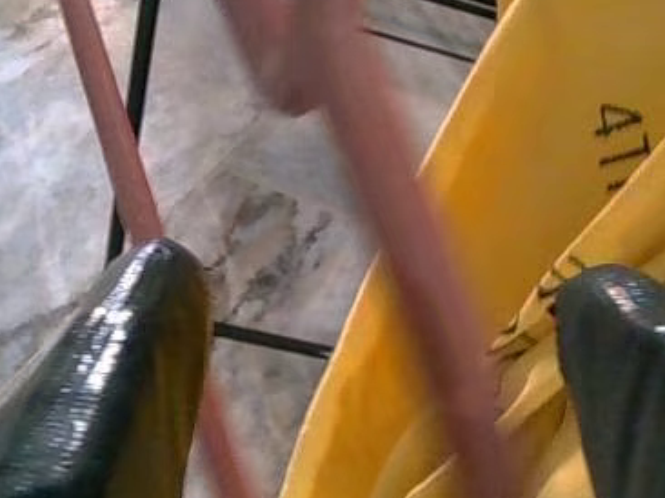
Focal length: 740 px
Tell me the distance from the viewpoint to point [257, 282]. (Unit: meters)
Looks like 0.926 m.
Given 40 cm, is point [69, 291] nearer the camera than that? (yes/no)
no
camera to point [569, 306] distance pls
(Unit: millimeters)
Maybe 97 mm.
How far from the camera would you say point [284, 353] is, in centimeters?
Approximately 87.3 cm.
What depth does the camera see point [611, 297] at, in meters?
About 0.087 m from the camera.
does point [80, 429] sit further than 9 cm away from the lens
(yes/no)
no
